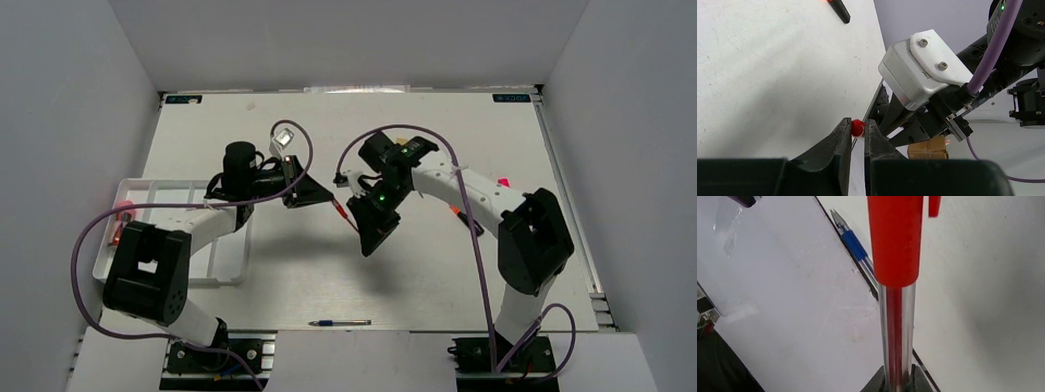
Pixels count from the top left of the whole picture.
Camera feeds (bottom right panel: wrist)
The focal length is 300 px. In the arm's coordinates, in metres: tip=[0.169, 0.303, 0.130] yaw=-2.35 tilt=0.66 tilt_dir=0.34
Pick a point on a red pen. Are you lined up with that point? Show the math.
Red pen: at (897, 226)
Spot straight below the gripper: (995, 287)
Gap right in the picture ≈ 0.030 m (measured parallel to the ground, though from here the point appears left of the landing spot)
Gap up in the picture ≈ 0.083 m
Picture right, in the arm's axes = (cos(yaw), sin(yaw)) = (cos(-2.35), sin(-2.35)) = (-0.703, -0.711)
Picture up, in the arm's axes = (-sin(yaw), cos(yaw)) = (0.711, -0.703)
Move = gap right × picture right + gap up × picture up = 0.030 × (-0.703, -0.711) + 0.083 × (0.711, -0.703) = (0.038, -0.080) m
Target = tip + move = (0.169, 0.303) + (0.038, -0.080) = (0.207, 0.223) m
Distance to move = √(0.038² + (-0.080)²) = 0.089 m
Lined up (within 0.02 m)? 0.089 ≥ 0.02, so no
